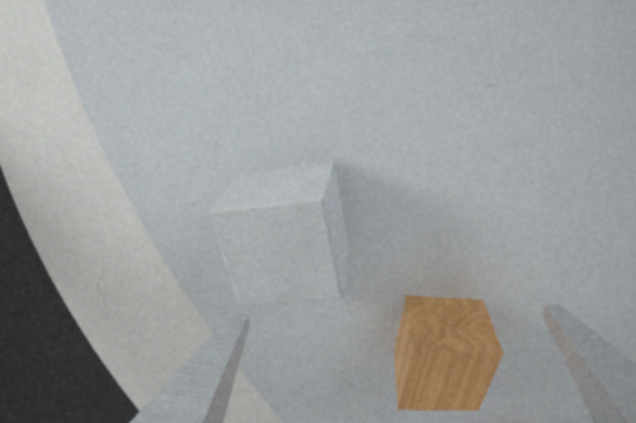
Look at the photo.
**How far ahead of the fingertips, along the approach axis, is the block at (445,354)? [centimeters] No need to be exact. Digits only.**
3

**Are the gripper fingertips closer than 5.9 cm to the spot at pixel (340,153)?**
no

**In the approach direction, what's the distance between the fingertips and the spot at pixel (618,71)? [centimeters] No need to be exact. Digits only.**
7

